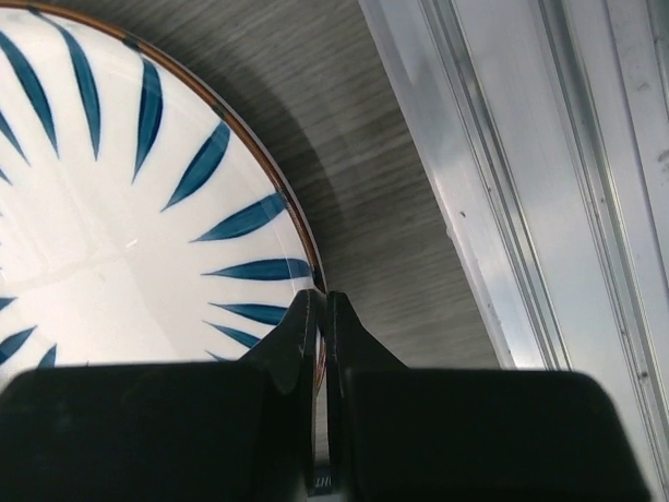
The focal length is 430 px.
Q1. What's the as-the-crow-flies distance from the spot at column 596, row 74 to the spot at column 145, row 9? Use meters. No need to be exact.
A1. ~0.15 m

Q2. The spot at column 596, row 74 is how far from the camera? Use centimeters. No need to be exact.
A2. That's 13 cm.

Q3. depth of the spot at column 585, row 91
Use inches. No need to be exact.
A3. It's roughly 5 in from the lens.

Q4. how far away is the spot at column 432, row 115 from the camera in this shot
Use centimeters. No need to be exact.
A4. Roughly 14 cm.

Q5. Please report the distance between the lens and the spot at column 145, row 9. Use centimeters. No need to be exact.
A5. The depth is 14 cm.

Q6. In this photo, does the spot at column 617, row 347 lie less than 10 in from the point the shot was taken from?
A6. yes

